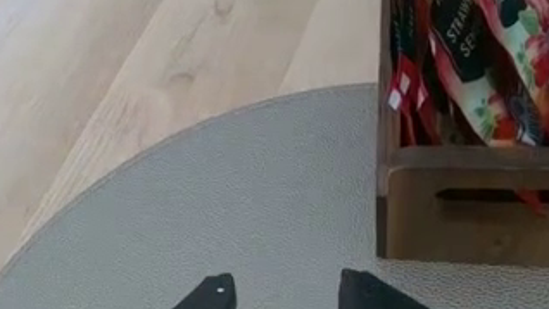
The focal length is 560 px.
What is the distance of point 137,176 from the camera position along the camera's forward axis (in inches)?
10.42

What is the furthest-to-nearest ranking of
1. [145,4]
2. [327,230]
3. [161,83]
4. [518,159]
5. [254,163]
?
[145,4], [161,83], [254,163], [327,230], [518,159]

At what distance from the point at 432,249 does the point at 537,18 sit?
85 mm

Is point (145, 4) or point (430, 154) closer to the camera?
point (430, 154)

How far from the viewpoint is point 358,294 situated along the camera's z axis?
0.303ft

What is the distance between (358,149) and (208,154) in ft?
0.228

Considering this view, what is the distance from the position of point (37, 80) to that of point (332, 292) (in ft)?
0.702

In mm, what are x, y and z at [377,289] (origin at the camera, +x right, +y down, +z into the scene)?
(17, 23, 94)

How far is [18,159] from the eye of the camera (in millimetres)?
286

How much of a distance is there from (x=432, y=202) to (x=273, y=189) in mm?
85

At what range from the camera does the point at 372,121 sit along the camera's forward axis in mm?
259

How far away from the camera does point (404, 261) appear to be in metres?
0.218

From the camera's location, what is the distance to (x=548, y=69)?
16.5cm

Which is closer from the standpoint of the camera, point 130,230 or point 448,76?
point 448,76

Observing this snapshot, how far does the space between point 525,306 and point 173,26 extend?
0.229 m

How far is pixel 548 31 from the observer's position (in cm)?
16.5

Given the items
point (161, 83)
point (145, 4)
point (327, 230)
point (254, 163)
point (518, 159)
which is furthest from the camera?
point (145, 4)

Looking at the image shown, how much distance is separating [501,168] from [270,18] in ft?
0.595

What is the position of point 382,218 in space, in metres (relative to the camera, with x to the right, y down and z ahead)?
(0.036, 0.022, 0.191)

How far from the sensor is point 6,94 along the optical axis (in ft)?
1.040

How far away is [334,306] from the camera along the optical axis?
0.697ft

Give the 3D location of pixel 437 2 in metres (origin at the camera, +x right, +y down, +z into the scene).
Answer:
(0.045, -0.042, 0.163)
